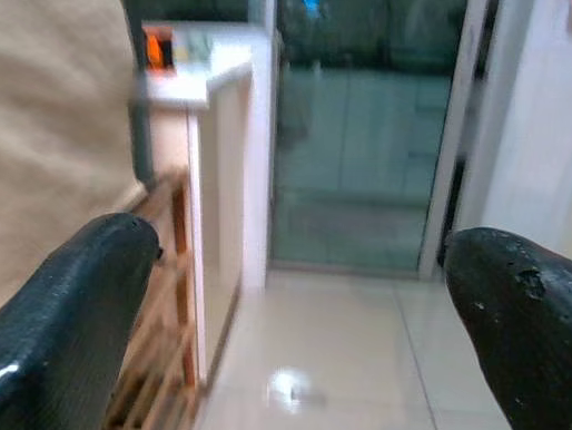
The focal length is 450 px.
<question>Using depth, how far is point (88,66) from point (89,419)?
a. 77.1 centimeters
b. 48.6 centimeters</question>
<answer>b.</answer>
<question>What is the distance between the camera and point (222,419)?
a. 102.6 centimeters
b. 29.3 centimeters
c. 54.8 centimeters</question>
<answer>a.</answer>
<question>Estimate the true distance between point (71,109) and point (210,49).
a. 136.4 centimeters
b. 74.5 centimeters</question>
<answer>b.</answer>
<question>Determine whether point (494,365) is located at a distance greater than 3 centimeters from the camera.
a. Yes
b. No</question>
<answer>a.</answer>
<question>Which of these two is further from the camera: point (89,419), point (88,66)?
a. point (88,66)
b. point (89,419)</question>
<answer>a.</answer>
<question>Point (210,49) — depth?
a. 112.9 centimeters
b. 53.7 centimeters</question>
<answer>a.</answer>
<question>For this image, determine the depth of point (71,109).
a. 21.6 centimeters
b. 45.3 centimeters</question>
<answer>b.</answer>
